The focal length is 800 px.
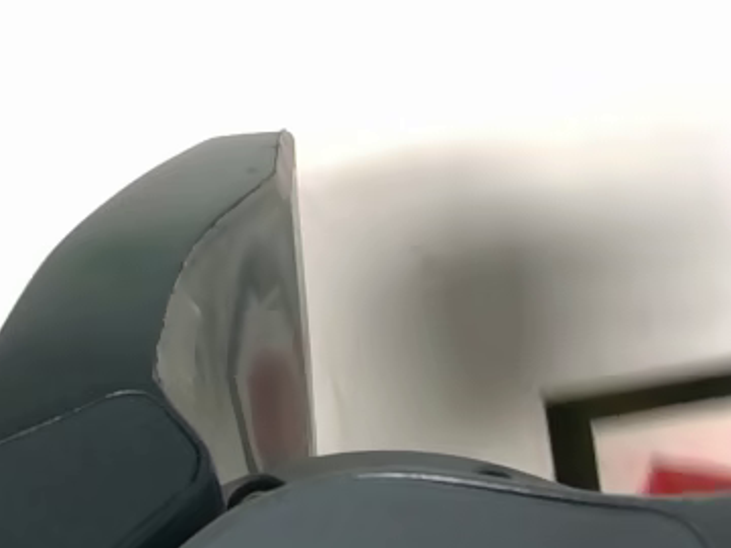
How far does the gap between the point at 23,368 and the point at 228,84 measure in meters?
0.23

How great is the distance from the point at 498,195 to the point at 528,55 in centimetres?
5.3

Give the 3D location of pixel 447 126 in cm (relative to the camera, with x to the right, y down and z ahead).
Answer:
(3.0, -5.5, 29.6)

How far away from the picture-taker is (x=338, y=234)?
306mm

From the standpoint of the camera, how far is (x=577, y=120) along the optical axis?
0.30 m

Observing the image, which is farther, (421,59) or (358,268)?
(358,268)

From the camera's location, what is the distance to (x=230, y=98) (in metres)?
0.29

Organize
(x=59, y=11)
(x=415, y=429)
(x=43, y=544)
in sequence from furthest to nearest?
(x=415, y=429) → (x=59, y=11) → (x=43, y=544)

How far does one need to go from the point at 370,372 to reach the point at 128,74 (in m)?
0.15

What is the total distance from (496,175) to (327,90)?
0.232ft

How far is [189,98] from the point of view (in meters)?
0.29

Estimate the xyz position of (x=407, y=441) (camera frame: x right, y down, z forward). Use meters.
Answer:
(0.016, 0.068, 0.333)

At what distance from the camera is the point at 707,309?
1.056 feet

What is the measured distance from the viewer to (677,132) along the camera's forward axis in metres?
0.30

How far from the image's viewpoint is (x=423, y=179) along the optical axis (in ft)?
0.99

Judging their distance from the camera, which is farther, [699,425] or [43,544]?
[699,425]

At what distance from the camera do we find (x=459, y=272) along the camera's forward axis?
0.31 m

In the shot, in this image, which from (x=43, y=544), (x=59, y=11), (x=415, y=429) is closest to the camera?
(x=43, y=544)

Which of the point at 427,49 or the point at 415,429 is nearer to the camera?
the point at 427,49

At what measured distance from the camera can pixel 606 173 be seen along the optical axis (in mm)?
304

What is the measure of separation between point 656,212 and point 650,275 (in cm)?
2.5

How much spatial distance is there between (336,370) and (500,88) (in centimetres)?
12.6

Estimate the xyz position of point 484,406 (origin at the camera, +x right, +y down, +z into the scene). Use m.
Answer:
(0.047, 0.053, 0.330)
